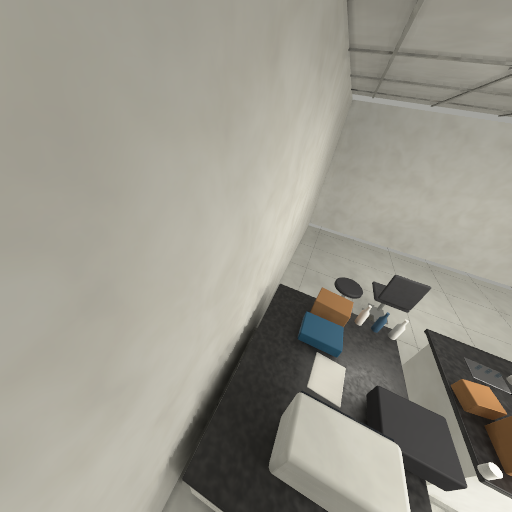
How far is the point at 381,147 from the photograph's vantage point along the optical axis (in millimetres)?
4765

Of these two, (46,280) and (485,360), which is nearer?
(46,280)

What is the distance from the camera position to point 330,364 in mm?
1681

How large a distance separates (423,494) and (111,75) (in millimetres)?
2212

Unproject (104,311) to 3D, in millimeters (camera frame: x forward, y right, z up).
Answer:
(389, -303, -111)

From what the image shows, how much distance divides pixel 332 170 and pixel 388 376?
16.906ft

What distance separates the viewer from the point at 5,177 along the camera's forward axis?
213 mm

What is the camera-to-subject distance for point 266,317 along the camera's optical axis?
198.9 centimetres

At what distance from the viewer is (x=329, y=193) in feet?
18.791

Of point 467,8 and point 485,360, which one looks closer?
point 467,8

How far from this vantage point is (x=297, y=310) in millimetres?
2129

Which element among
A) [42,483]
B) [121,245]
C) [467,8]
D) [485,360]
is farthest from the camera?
[485,360]

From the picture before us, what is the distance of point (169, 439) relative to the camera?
3.429 ft

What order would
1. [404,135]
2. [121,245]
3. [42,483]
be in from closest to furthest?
[121,245] < [42,483] < [404,135]

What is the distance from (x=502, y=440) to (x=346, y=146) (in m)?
5.548

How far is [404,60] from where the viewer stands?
6.141 ft

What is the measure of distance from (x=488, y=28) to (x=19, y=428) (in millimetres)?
2624

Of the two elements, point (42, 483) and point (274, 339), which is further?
point (274, 339)

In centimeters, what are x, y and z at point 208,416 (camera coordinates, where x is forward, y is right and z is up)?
(188.2, -46.0, -155.3)

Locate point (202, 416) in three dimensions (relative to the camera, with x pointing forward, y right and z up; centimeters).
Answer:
(162.3, -44.6, -133.9)

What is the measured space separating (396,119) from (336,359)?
214.18 inches

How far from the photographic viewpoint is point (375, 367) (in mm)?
1737

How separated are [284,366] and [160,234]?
158.2 centimetres
